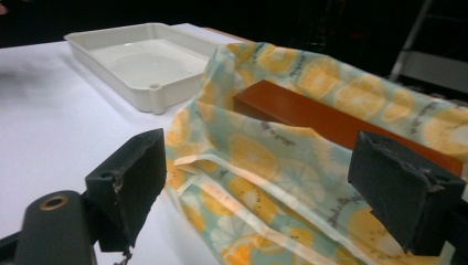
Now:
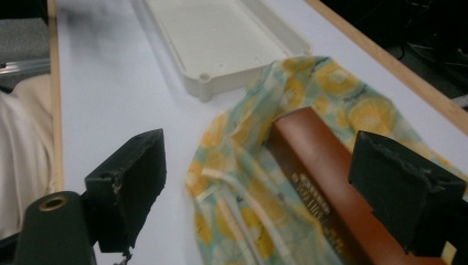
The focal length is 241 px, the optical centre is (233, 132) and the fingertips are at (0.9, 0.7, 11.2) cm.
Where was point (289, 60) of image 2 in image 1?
[231, 44]
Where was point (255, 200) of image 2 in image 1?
[240, 167]
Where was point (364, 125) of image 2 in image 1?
[315, 85]
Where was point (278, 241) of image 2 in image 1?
[279, 194]
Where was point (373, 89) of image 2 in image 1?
[310, 53]
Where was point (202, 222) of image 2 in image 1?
[189, 212]
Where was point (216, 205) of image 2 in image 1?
[200, 190]
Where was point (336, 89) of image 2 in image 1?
[280, 67]
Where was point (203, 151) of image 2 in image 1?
[170, 149]
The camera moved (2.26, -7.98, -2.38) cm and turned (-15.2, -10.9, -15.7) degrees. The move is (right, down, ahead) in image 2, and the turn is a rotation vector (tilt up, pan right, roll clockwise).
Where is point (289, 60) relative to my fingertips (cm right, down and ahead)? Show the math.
Match in image 1: (231, 44)
Lens distortion: small
Corrected for the turn = (231, 44) rotated by (15.2, 10.9, 15.7) degrees = (319, -31)
Disparity in y = -31 - 60 = -91 px
Pixels from centre = -31 - 132 = -163 px
Depth = (focal length · move down - pixels from centre · move ahead) / disparity = (241 · (-7.98) - (-163) · (-2.38)) / (-91) = (-1923.18 - 387.94) / (-91) = -2311.12 / (-91) = 25.4 cm
Right of the camera = (x - centre x) · depth / focal length = (289 - 233) · 25.4 / 241 = 5.9 cm
Down from the camera = (y - centre y) · depth / focal length = (60 - 132) · 25.4 / 241 = -7.6 cm
Offset = (right, down, depth) - fingertips = (5.9, -7.6, 25.4) - (0.9, 0.7, 11.2) = (5.0, -8.3, 14.2) cm
Would the fingertips close on that exact spot? no
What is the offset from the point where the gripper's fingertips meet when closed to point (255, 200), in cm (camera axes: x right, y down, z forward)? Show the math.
Match in image 1: (240, 167)
Lens distortion: small
Corrected for the turn = (240, 167) rotated by (15.2, 10.9, 15.7) degrees = (285, 110)
Disparity in y = 110 - 200 = -90 px
Pixels from centre = 110 - 132 = -22 px
Depth = (focal length · move down - pixels from centre · move ahead) / disparity = (241 · (-7.98) - (-22) · (-2.38)) / (-90) = (-1923.18 - 52.36) / (-90) = -1975.54 / (-90) = 22.0 cm
Right of the camera = (x - centre x) · depth / focal length = (255 - 233) · 22.0 / 241 = 2.0 cm
Down from the camera = (y - centre y) · depth / focal length = (200 - 132) · 22.0 / 241 = 6.2 cm
Offset = (right, down, depth) - fingertips = (2.0, 6.2, 22.0) - (0.9, 0.7, 11.2) = (1.1, 5.5, 10.8) cm
Would the fingertips close on that exact spot? no
